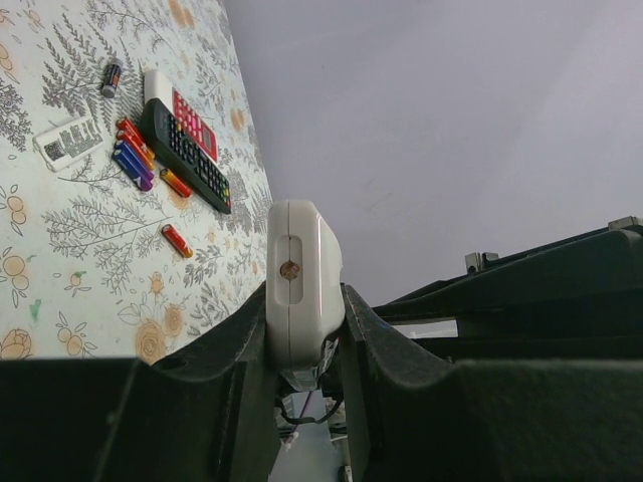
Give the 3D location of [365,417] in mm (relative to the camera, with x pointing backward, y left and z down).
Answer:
(-70, -9, 31)

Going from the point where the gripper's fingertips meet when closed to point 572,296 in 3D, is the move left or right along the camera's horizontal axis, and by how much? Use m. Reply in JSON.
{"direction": "right", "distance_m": 0.098}

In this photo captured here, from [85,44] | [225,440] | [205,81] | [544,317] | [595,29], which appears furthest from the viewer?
[595,29]

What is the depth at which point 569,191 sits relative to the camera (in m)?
0.745

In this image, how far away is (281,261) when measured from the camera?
10.5 cm

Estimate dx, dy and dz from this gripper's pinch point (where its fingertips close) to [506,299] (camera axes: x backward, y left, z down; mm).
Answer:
(-8, -79, 4)

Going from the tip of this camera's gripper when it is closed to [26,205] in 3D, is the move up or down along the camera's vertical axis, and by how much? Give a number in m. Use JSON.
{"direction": "up", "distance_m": 0.041}

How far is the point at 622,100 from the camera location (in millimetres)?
706

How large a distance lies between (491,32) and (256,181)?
1.692 feet

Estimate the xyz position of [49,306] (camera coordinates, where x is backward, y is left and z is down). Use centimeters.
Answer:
(-23.1, 15.7, 3.7)

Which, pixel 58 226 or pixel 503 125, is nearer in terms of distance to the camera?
pixel 58 226

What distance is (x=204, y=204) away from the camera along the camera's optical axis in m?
0.470

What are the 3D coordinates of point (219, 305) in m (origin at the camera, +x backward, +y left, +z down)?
(-0.452, 0.108, 0.070)

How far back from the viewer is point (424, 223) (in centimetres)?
79.4

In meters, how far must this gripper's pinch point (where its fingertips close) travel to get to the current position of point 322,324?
0.050

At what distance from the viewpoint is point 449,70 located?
744mm

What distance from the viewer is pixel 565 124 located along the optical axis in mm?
727

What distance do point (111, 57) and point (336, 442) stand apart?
0.834m

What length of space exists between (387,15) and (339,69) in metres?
0.133

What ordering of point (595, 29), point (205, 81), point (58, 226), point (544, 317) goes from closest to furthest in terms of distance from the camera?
point (544, 317) < point (58, 226) < point (205, 81) < point (595, 29)

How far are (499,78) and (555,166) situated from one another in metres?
0.196

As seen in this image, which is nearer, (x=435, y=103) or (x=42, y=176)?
(x=42, y=176)

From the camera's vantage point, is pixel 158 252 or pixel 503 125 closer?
pixel 158 252

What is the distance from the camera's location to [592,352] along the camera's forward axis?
0.450 ft

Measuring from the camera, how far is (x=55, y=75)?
0.901 feet

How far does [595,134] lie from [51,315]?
87.2 cm

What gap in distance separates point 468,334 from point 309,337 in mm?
134
